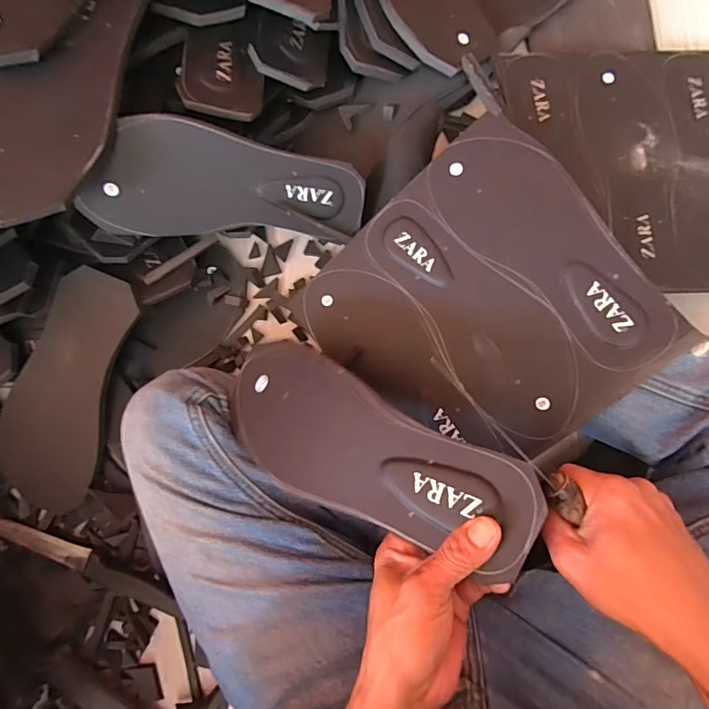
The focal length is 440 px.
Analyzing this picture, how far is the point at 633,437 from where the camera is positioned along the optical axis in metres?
0.371

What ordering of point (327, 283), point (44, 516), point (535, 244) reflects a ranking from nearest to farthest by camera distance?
point (535, 244)
point (327, 283)
point (44, 516)

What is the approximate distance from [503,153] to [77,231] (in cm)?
40.6

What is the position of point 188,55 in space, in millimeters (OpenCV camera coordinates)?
(-153, -274, 408)

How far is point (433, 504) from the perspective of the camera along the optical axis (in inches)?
11.30

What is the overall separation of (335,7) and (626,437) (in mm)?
491

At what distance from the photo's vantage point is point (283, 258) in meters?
0.498

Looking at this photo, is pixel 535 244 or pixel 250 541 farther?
pixel 535 244

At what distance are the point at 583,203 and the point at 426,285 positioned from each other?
0.146 m

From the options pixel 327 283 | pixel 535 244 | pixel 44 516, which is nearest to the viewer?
pixel 535 244

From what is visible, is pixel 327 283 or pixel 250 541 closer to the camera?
pixel 250 541

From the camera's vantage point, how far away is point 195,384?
1.254ft

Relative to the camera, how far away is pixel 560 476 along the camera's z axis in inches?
10.95

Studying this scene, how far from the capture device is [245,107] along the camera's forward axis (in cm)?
41.5

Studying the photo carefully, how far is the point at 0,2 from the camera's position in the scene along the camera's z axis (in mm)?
335

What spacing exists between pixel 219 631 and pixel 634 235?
0.519m

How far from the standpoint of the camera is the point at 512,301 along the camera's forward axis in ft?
1.301

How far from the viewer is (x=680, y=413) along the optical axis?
35.4cm

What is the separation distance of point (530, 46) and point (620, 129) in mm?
147

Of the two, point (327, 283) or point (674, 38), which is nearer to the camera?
point (327, 283)

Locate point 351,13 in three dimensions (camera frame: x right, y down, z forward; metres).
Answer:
(-0.003, -0.339, 0.442)

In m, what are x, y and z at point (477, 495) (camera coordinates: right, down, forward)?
(0.077, 0.088, 0.277)

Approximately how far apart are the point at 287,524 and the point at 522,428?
0.711 ft
